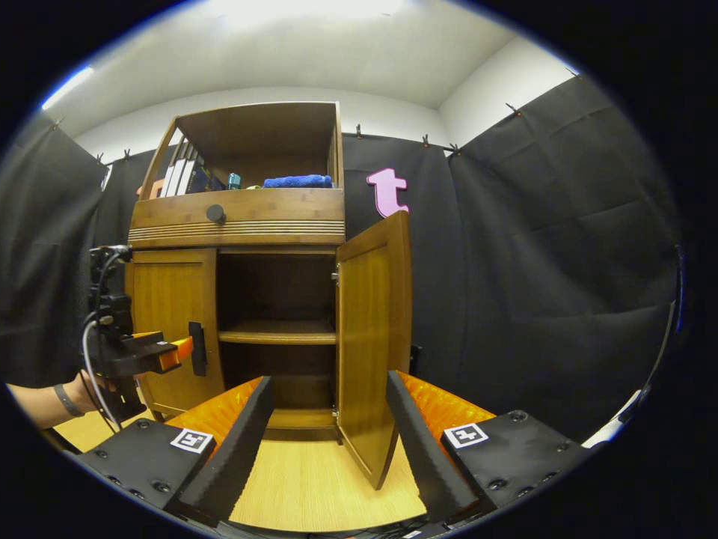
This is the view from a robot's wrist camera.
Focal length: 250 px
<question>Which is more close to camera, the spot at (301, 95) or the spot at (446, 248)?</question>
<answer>The spot at (446, 248).</answer>
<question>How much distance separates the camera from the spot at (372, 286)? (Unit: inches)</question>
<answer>12.8 inches.</answer>
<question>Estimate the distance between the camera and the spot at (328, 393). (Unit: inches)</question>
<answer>26.3 inches.</answer>
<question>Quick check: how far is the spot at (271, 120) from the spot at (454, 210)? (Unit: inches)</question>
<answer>34.7 inches.</answer>
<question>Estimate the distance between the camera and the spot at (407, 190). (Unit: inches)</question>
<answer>39.8 inches.</answer>
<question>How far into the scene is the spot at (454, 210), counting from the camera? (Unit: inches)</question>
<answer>40.8 inches.</answer>
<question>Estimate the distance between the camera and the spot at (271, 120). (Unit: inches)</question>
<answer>25.4 inches.</answer>
